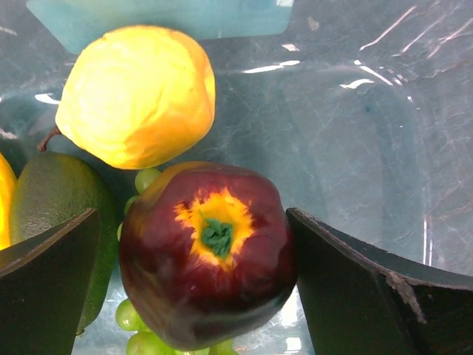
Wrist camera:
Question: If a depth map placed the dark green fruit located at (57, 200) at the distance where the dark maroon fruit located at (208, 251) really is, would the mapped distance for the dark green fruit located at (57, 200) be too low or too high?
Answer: too low

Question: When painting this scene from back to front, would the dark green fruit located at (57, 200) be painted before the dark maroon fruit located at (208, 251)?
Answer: yes

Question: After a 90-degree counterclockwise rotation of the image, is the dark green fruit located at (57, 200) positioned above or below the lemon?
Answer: below

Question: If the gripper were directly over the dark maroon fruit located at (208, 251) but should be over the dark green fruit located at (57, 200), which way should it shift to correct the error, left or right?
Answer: left

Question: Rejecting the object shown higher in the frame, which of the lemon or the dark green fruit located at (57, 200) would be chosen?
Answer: the dark green fruit

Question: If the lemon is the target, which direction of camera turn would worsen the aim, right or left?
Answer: right

